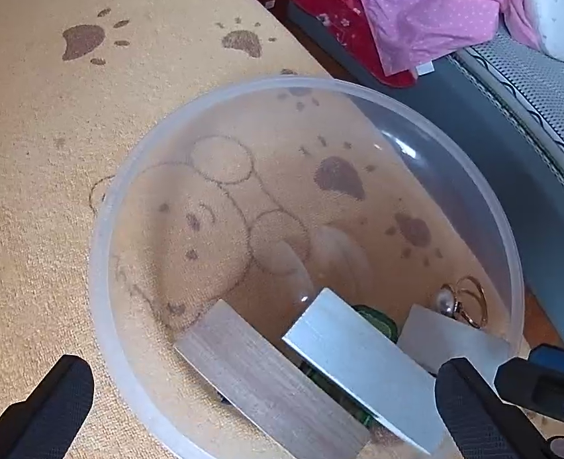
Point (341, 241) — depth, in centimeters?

I'd estimate 22.9 cm.

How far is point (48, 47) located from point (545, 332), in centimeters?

Just about 125.9 cm.

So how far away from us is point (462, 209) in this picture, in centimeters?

Approximately 24.2 cm.

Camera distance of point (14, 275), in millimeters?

About 187 mm.

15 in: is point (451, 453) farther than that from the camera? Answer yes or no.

no

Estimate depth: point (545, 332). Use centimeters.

Roughly 97.1 cm from the viewpoint.

